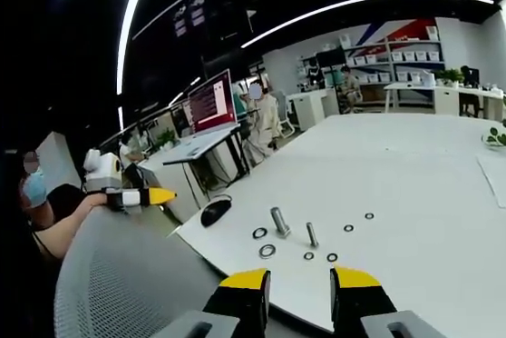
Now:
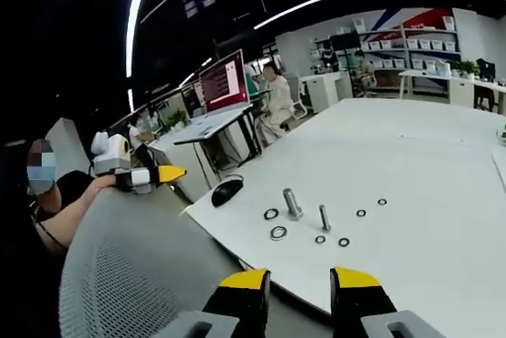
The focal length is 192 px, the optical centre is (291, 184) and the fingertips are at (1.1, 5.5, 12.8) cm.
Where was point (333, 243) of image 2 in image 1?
[321, 259]
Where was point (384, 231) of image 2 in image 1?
[372, 244]
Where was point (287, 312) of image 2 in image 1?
[280, 329]
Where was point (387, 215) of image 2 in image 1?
[375, 228]
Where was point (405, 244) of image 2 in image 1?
[395, 255]
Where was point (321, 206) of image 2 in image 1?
[308, 223]
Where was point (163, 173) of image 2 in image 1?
[153, 196]
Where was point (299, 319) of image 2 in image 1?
[293, 336]
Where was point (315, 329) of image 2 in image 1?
out of view
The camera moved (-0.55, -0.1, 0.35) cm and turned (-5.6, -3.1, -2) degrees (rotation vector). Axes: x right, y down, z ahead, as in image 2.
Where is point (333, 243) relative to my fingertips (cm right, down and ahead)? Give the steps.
Match in image 1: (321, 259)
Lens distortion: small
Without the rotation = (321, 259) rotated by (5.6, 3.1, 2) degrees = (328, 240)
Disparity in x = 328 − 333 = -5 px, too small to triangulate
Depth by eye ≈ 31.7 cm
Right of the camera ≈ 7.3 cm
Down from the camera ≈ 10.2 cm
Offset = (right, down, depth) − fingertips = (7.3, 10.2, 31.7) − (1.1, 5.5, 12.8) = (6.2, 4.7, 18.9) cm
Between the fingers? no
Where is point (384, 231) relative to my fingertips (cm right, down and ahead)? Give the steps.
Match in image 1: (372, 244)
Lens distortion: too large to triangulate
Depth by eye ≈ 30.3 cm
Right of the camera ≈ 16.4 cm
Down from the camera ≈ 8.2 cm
Offset = (right, down, depth) − fingertips = (16.4, 8.2, 30.3) − (1.1, 5.5, 12.8) = (15.3, 2.7, 17.5) cm
Between the fingers? no
